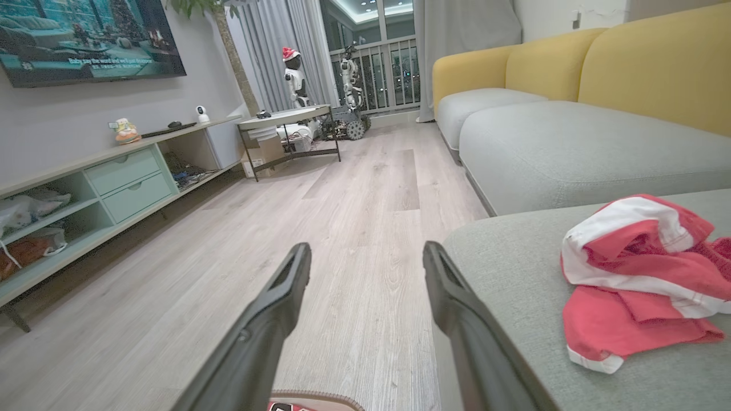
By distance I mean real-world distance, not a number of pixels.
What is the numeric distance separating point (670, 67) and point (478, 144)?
641 millimetres

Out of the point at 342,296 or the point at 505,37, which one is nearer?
the point at 342,296

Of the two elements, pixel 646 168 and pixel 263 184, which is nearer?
pixel 646 168

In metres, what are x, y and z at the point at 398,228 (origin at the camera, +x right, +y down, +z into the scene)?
(0.146, 0.100, 1.225)

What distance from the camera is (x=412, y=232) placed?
1.188 metres

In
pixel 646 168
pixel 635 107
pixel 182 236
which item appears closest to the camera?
pixel 646 168

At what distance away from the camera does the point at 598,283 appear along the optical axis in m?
0.284

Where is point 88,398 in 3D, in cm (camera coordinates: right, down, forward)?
(-73.3, 51.0, 71.7)

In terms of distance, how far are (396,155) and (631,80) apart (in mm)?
1452

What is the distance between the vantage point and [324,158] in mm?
2587

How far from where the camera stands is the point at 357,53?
11.434 feet

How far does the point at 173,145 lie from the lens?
2106 mm

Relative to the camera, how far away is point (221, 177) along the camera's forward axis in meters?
2.647

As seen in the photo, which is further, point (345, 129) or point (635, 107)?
point (345, 129)

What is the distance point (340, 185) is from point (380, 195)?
369 mm

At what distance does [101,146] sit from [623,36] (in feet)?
8.806

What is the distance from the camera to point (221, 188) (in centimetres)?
231.8

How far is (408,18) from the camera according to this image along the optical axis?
333.6 cm

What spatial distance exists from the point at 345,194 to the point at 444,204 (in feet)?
1.966

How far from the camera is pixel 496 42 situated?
288.6 cm

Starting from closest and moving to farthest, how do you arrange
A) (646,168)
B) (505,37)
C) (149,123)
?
(646,168) < (149,123) < (505,37)

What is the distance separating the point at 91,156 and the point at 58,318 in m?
0.768

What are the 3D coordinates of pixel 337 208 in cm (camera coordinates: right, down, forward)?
(-14.5, 1.7, 153.5)
